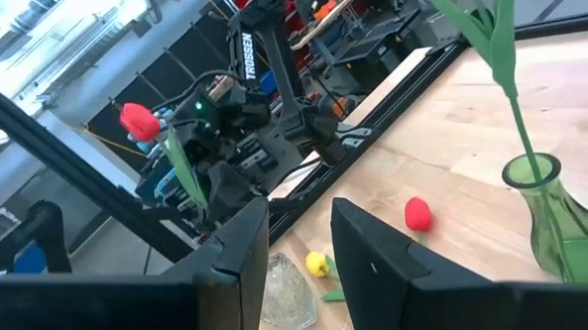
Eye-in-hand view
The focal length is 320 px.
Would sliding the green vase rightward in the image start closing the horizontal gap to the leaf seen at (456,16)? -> No.
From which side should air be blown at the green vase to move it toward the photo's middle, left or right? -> Right.
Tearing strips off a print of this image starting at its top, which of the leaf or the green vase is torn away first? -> The leaf.
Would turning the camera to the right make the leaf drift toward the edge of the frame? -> No.
